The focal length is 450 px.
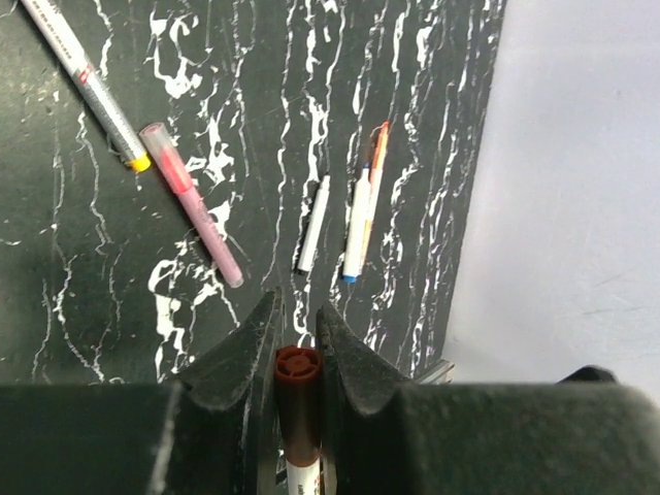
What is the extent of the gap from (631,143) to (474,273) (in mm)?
271

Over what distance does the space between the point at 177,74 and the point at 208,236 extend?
9.3 centimetres

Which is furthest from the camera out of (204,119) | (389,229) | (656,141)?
(656,141)

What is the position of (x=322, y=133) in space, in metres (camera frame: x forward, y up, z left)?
(0.354, 0.090, 0.007)

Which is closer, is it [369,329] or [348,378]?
[348,378]

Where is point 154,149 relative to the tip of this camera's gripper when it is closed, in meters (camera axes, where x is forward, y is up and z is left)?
(0.081, 0.072, 0.082)

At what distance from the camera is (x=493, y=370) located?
72.5cm

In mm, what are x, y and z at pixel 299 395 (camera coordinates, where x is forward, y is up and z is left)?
(113, -38, 8)

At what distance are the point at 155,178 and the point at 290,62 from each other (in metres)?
0.13

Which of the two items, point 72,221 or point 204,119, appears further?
point 204,119

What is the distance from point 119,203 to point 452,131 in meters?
0.45

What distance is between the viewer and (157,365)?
267mm

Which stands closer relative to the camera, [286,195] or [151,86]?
[151,86]

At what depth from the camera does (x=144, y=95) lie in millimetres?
226

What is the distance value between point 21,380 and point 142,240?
8.9 centimetres

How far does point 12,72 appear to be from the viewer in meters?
0.18

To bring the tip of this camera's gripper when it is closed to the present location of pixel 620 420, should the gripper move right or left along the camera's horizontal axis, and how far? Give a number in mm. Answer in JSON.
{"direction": "right", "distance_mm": 31}

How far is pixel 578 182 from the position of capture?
2.101ft

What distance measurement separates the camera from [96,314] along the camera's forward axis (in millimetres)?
228

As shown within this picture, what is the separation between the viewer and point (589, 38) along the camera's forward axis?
0.62 m

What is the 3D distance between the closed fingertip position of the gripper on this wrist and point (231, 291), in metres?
0.17

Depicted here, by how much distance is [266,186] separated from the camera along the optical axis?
1.030ft

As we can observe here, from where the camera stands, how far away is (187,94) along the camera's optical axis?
0.809 ft

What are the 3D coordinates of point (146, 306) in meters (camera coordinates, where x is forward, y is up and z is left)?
(0.253, -0.034, 0.107)

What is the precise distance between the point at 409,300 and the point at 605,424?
21.51 inches

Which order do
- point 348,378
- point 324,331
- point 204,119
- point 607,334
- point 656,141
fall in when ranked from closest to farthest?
point 348,378
point 324,331
point 204,119
point 656,141
point 607,334

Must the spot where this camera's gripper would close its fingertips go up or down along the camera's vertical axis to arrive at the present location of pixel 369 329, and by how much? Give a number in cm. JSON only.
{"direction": "down", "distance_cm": 7.0}
